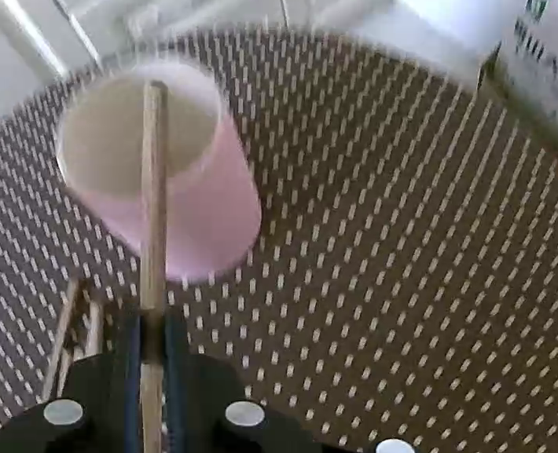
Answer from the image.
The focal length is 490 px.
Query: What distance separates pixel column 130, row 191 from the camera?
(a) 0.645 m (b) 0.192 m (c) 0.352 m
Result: (b)
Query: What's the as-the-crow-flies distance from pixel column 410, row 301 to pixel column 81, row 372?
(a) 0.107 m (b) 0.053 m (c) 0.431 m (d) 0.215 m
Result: (d)
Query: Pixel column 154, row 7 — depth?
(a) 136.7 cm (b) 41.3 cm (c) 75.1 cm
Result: (c)
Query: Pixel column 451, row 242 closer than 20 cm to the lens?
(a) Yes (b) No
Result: (b)
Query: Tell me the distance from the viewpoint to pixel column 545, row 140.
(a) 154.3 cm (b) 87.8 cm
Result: (b)
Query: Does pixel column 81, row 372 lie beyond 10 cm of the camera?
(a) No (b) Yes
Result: (a)
